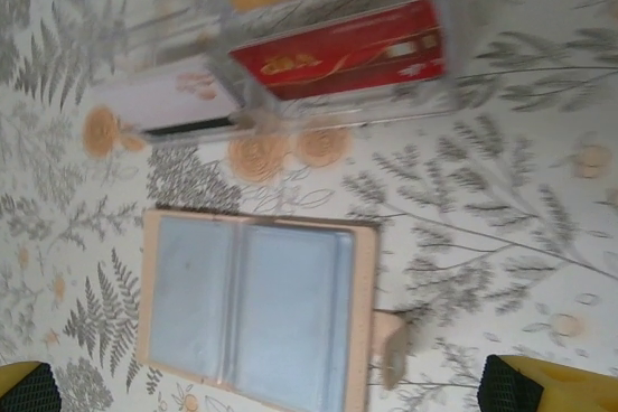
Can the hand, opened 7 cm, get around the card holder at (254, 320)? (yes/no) No.
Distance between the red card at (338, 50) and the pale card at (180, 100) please 9.5 cm.
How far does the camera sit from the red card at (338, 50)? 19.2 cm.
